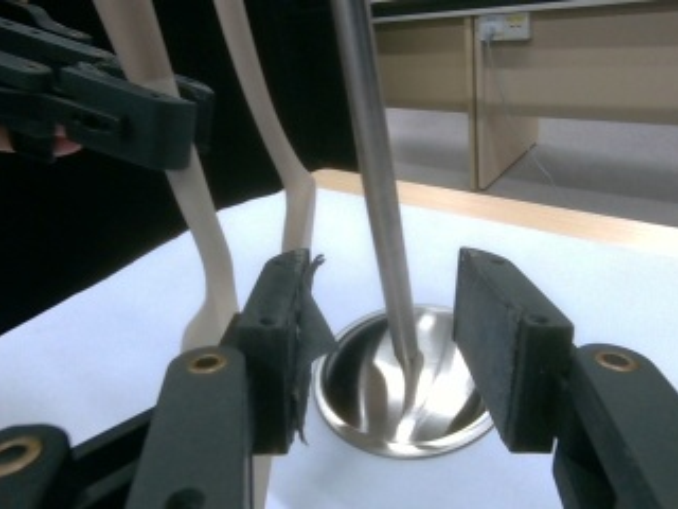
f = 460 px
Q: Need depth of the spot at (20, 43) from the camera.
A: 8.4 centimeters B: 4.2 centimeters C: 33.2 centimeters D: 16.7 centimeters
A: D
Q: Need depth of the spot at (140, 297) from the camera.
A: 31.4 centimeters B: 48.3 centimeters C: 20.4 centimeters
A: B
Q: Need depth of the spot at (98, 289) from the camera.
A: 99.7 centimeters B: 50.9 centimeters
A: B
